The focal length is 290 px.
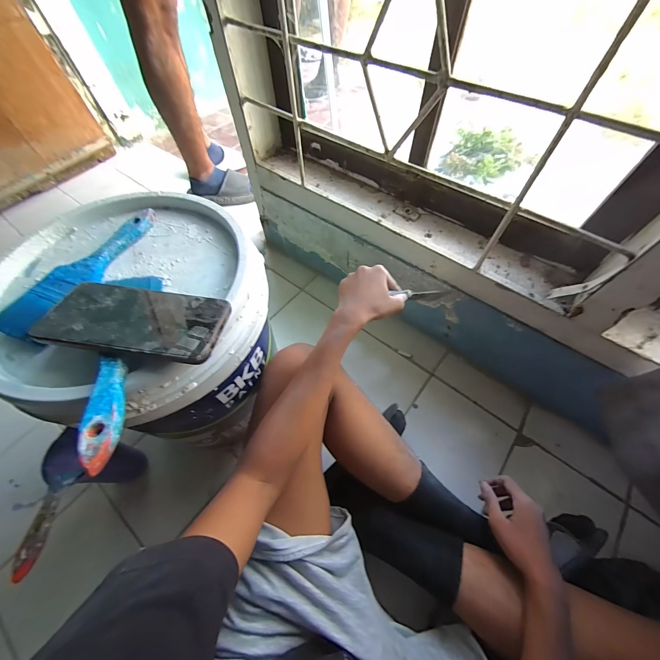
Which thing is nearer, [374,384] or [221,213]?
[221,213]

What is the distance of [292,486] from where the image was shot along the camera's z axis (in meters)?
0.395

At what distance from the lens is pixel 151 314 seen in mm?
269

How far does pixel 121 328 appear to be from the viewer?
0.836 ft

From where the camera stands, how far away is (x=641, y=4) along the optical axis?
22.6 cm

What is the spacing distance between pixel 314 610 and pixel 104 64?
1.661m

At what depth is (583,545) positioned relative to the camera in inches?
16.30

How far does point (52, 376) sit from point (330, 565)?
0.409m

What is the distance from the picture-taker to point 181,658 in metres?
0.188

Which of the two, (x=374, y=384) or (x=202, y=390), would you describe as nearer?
(x=202, y=390)

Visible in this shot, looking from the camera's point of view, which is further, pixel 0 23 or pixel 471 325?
pixel 0 23

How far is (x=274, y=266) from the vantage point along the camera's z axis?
828 millimetres

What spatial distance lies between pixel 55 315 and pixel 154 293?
0.280ft

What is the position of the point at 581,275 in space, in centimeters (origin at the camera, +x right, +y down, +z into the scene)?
(41.5, -9.0, 47.1)

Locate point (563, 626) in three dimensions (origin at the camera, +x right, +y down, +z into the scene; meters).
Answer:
(0.262, 0.333, 0.321)

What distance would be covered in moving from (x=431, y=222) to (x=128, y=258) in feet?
1.661

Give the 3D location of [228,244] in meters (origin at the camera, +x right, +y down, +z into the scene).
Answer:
(-0.130, -0.110, 0.367)

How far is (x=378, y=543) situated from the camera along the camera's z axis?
456 millimetres

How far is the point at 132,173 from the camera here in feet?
3.839

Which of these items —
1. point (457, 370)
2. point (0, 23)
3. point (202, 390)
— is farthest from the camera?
point (0, 23)

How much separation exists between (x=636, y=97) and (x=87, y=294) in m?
2.428

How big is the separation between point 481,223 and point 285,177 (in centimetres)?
42.0

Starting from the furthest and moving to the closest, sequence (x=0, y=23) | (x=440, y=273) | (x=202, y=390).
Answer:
1. (x=0, y=23)
2. (x=440, y=273)
3. (x=202, y=390)
